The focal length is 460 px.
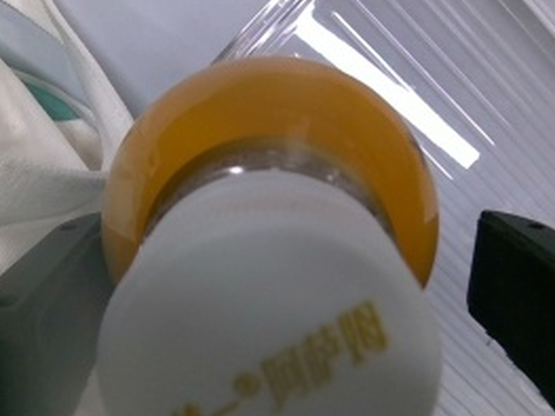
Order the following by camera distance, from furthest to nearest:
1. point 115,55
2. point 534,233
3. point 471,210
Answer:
1. point 471,210
2. point 115,55
3. point 534,233

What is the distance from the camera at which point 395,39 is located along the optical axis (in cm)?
19.9

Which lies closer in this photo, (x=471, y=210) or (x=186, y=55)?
(x=186, y=55)

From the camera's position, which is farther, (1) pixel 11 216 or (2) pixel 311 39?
(2) pixel 311 39

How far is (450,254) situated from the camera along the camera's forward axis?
224 millimetres

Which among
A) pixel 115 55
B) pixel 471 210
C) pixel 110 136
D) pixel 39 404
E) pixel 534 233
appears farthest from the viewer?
pixel 471 210

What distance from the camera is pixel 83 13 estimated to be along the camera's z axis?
0.191 meters

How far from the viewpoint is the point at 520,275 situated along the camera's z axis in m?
0.086

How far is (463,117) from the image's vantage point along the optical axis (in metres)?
0.208

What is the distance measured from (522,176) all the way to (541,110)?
1.18 inches

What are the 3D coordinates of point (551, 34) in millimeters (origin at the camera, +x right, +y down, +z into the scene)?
(117, -74, 201)

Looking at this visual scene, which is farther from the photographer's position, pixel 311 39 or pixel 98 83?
pixel 311 39

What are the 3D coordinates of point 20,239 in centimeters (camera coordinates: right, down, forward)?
(-7.4, 0.9, 12.7)

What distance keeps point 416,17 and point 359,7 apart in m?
0.025

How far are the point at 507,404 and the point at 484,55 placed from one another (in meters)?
0.177

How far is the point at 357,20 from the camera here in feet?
0.645

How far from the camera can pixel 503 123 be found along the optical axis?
0.210 meters

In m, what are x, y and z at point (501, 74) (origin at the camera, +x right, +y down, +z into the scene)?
(0.097, -0.058, 0.205)

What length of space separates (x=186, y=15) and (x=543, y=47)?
15.4 cm

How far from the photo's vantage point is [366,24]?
19.7 centimetres

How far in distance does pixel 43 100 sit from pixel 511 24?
0.634ft

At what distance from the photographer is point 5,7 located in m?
0.189

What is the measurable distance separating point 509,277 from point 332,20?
5.65 inches
